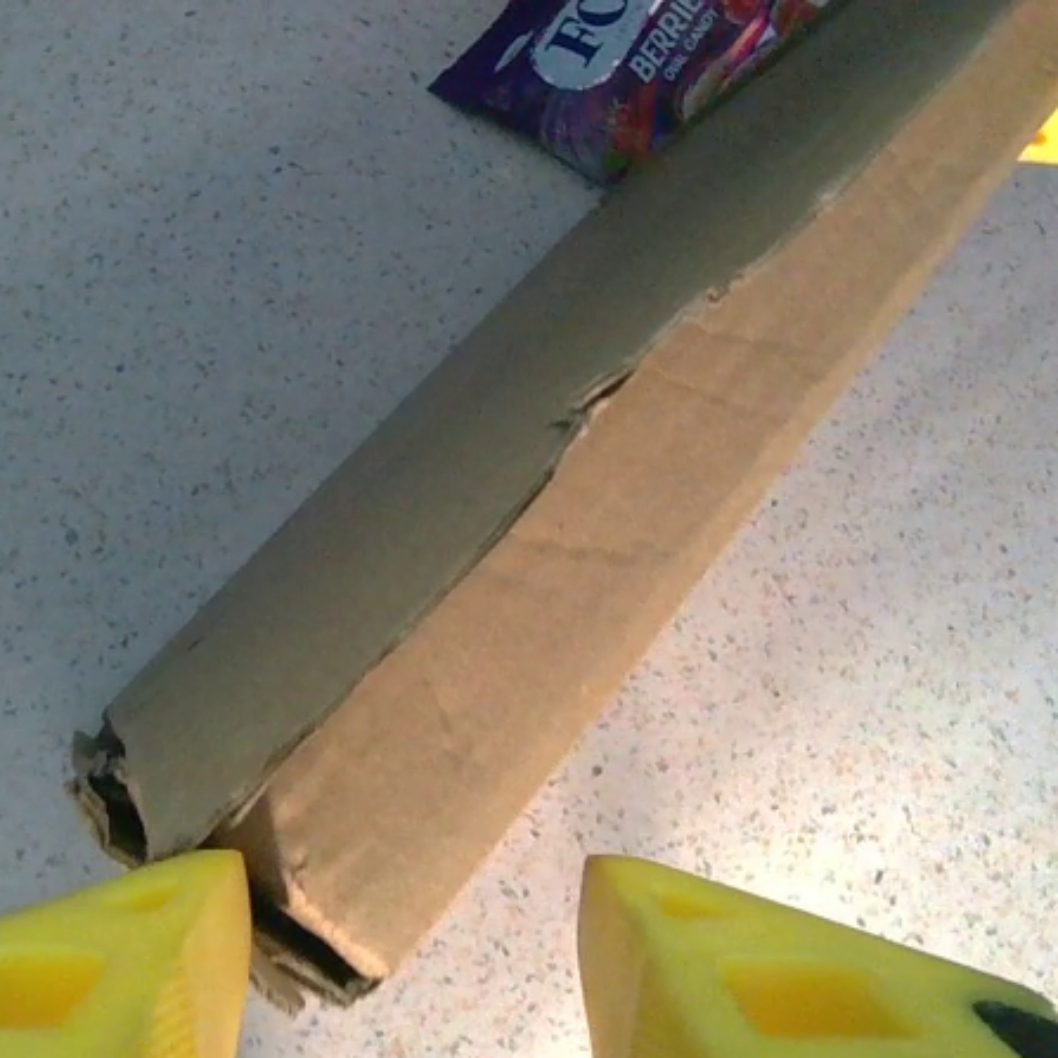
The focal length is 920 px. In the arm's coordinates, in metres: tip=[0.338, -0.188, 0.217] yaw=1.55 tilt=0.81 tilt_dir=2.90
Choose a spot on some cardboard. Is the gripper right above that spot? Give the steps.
Cardboard: pixel (434, 715)
Spot straight below the gripper: (361, 894)
Error right in the image ≈ 0.010 m
Error up in the image ≈ 0.023 m
Image right, in the arm's axes = (cos(yaw), sin(yaw)) = (cos(1.55), sin(1.55)) = (0.021, 1.000)
Image up, in the arm's axes = (-sin(yaw), cos(yaw)) = (-1.000, 0.021)
Move = error right · image right + error up · image up = 0.010 · (0.021, 1.000) + 0.023 · (-1.000, 0.021) = (-0.023, 0.010) m
Goal = tip + move = (0.338, -0.188) + (-0.023, 0.010) = (0.315, -0.178) m
Length of the move = √((-0.023)² + 0.010²) = 0.025 m
Lined up (within 0.02 m)? 0.025 ≥ 0.02, so no
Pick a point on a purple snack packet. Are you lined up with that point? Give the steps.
Purple snack packet: pixel (602, 81)
Spot straight below the gripper: (361, 894)
Error right in the image ≈ 0.115 m
Error up in the image ≈ 0.297 m
Image right, in the arm's axes = (cos(yaw), sin(yaw)) = (cos(1.55), sin(1.55)) = (0.021, 1.000)
Image up, in the arm's axes = (-sin(yaw), cos(yaw)) = (-1.000, 0.021)
Move = error right · image right + error up · image up = 0.115 · (0.021, 1.000) + 0.297 · (-1.000, 0.021) = (-0.295, 0.121) m
Goal = tip + move = (0.338, -0.188) + (-0.295, 0.121) = (0.043, -0.067) m
Length of the move = √((-0.295)² + 0.121²) = 0.319 m
Lined up (within 0.02 m)? 0.319 ≥ 0.02, so no
